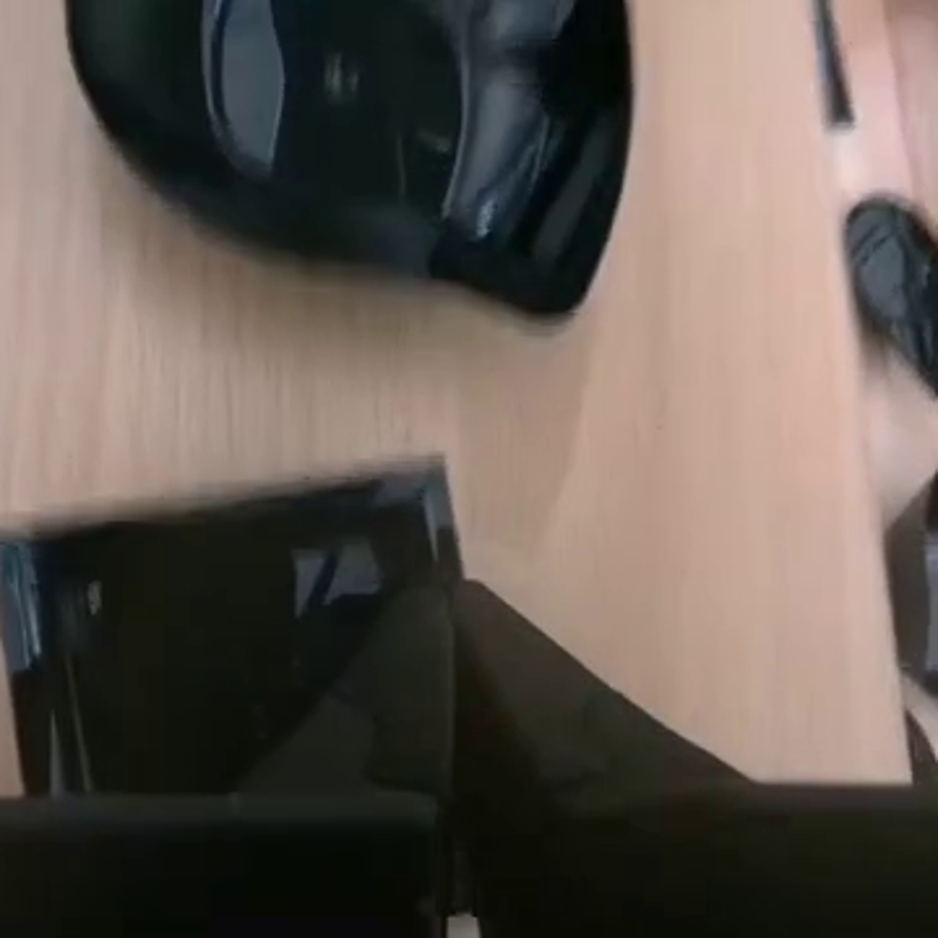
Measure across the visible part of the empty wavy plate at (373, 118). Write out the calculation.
True size ≈ 7.4 cm
Edge pixels: (126, 158), (626, 158)
Size in the image = 626 - 126 = 500 px
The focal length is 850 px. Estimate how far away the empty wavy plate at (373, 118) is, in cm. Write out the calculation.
Depth = focal length · true size / size in the image = 850 · 7.4 / 500 = 12.6 cm
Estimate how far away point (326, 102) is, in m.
0.118
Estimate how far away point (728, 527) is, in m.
0.147
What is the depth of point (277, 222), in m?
0.117
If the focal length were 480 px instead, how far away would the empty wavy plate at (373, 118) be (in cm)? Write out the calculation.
Depth = focal length · true size / size in the image = 480 · 7.4 / 500 = 7.1 cm
